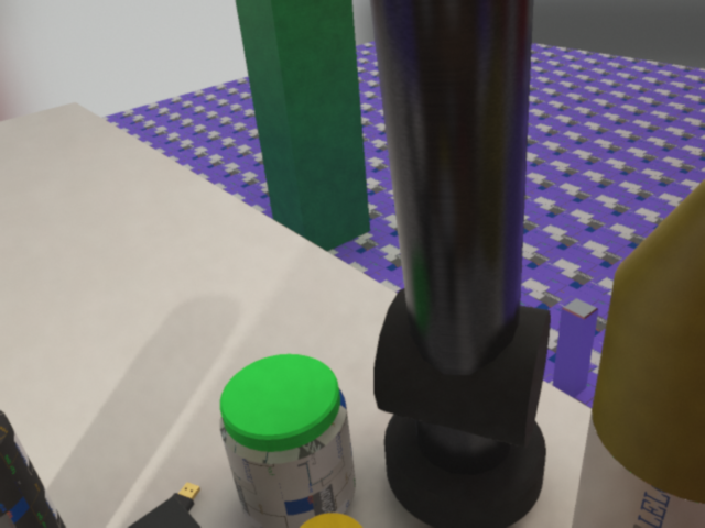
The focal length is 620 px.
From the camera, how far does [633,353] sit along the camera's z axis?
252 millimetres

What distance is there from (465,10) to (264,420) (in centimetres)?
27.0

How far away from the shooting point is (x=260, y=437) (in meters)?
0.383

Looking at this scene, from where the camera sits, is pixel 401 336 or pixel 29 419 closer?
pixel 401 336

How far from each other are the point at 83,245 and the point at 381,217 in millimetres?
2065

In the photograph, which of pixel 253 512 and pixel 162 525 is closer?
pixel 162 525

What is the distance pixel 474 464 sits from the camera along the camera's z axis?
0.421m

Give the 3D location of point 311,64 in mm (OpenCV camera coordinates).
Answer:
(-147, -712, 2208)

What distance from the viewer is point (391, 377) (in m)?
0.393

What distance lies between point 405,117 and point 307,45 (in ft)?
6.657

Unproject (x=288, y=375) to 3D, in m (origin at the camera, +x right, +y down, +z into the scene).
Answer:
(-0.044, 0.077, 0.427)

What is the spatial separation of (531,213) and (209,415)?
2.401 meters

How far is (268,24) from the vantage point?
2.088 metres

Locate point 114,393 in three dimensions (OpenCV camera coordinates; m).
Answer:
(-0.223, 0.121, 0.580)

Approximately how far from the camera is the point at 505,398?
364 mm

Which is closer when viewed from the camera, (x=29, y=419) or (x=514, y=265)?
(x=514, y=265)

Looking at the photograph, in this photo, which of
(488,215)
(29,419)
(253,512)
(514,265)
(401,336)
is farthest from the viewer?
(29,419)

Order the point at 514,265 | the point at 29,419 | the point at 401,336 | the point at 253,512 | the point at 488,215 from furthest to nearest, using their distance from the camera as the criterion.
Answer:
1. the point at 29,419
2. the point at 253,512
3. the point at 401,336
4. the point at 514,265
5. the point at 488,215

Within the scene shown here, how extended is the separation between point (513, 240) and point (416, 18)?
0.425 ft

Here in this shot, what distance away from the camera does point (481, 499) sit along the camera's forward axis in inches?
16.13

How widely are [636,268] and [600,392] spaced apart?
67 mm

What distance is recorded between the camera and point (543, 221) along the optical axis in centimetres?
267.0

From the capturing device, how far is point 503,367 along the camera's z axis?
1.199 ft
